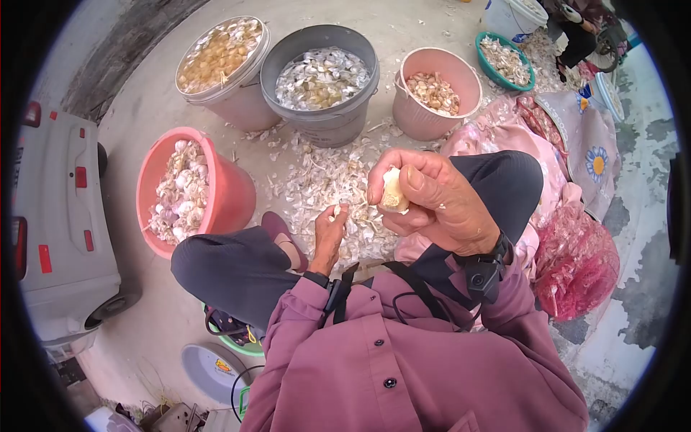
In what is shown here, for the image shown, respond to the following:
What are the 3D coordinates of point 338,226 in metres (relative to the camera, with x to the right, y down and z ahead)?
(-0.018, 0.036, 0.426)

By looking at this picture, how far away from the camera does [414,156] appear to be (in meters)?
0.165

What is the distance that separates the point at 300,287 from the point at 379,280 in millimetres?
143

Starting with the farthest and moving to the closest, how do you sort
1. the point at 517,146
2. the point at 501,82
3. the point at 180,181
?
the point at 501,82 → the point at 517,146 → the point at 180,181

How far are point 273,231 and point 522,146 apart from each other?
3.047 ft

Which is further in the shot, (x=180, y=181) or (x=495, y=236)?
(x=180, y=181)

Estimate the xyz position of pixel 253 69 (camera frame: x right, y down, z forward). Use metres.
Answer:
(-0.238, -0.345, 0.441)

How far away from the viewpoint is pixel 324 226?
1.415ft

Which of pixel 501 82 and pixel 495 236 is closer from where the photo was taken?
pixel 495 236

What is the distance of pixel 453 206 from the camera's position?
0.150 metres

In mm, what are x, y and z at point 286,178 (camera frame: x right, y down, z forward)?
(-214, -100, 745)

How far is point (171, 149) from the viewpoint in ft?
1.544

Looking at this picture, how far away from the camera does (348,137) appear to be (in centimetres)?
70.7

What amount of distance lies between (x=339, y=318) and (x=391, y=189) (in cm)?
30.6

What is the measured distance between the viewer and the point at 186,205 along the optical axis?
0.446 m

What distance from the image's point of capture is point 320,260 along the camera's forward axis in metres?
0.397

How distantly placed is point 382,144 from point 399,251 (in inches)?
14.28

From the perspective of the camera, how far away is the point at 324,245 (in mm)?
408

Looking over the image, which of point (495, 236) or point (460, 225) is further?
point (495, 236)

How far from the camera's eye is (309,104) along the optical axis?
529mm

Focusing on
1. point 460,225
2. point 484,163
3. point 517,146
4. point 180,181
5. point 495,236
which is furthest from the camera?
point 517,146

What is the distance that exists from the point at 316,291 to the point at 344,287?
0.074 metres

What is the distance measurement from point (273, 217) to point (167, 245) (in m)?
0.376
